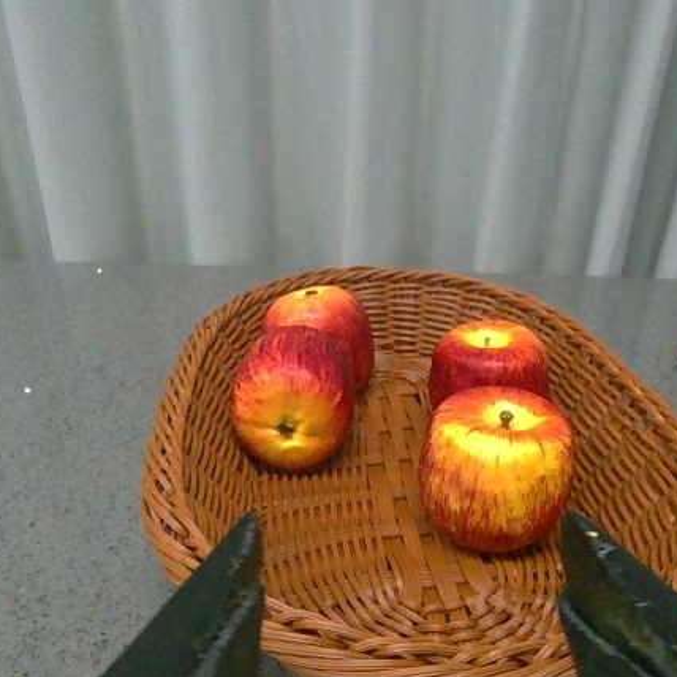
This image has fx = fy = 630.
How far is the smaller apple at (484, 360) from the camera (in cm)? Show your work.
Real size ≈ 6.2 cm
Endpoints: (431, 366), (545, 355)
Size in the image = √((545 − 431)² + (366 − 355)²) = 115 px
Depth = focal length × real size ÷ size in the image = 630 × 6.2 ÷ 115 = 34.0 cm
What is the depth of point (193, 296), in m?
0.590
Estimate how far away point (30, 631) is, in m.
0.257
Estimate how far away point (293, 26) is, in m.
0.584
